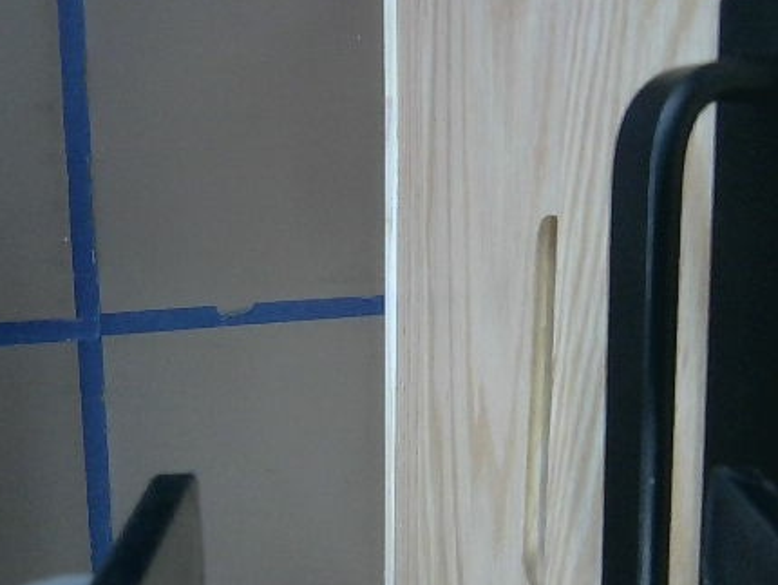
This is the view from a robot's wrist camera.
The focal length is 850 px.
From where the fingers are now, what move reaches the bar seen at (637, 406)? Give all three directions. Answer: 3.2 cm to the right, 2.0 cm up, 0.4 cm back.
